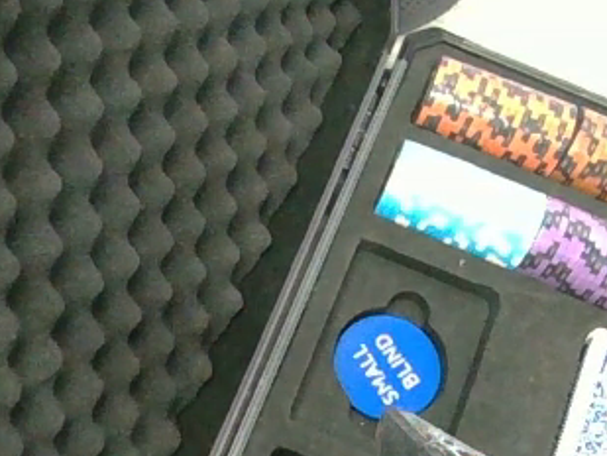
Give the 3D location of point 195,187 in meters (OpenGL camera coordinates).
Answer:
(-0.044, 0.016, -0.343)

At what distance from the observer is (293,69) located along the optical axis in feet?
1.311

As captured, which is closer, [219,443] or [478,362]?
[219,443]

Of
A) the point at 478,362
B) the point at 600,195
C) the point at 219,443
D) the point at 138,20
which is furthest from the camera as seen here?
the point at 600,195

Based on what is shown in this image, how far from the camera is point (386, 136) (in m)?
0.413

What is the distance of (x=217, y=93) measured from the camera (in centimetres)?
35.3

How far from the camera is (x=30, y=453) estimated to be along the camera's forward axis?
28.1 cm

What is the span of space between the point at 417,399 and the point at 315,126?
0.133 metres

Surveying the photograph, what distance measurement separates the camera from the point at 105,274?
0.306 metres

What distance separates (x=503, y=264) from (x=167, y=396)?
0.162 m

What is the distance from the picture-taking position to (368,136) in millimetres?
412

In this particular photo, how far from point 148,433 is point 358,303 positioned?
0.381ft

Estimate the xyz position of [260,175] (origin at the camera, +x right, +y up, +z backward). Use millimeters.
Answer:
(-20, 23, -385)

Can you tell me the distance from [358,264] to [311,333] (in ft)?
0.147

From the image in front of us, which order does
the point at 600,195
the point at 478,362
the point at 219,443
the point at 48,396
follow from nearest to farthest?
the point at 48,396, the point at 219,443, the point at 478,362, the point at 600,195

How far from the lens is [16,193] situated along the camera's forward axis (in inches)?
10.55

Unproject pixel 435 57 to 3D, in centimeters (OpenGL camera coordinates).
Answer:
(6.1, 8.0, -43.4)

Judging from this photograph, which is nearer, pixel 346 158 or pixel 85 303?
pixel 85 303

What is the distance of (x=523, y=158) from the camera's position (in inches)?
16.42

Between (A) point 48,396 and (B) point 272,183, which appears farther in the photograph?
(B) point 272,183

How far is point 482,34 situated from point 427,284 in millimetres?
183

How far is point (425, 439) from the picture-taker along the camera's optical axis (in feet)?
0.416

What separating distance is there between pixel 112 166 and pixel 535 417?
0.206 metres
